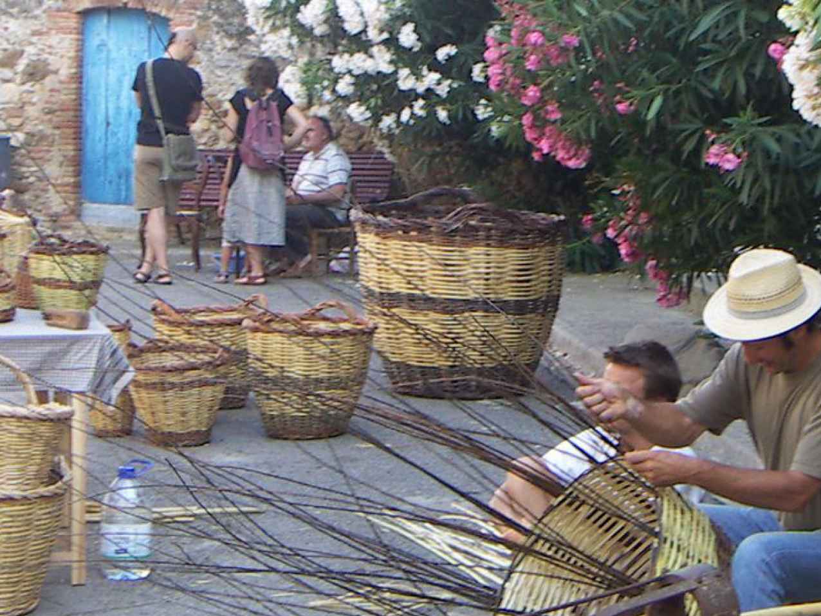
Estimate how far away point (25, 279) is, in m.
6.68
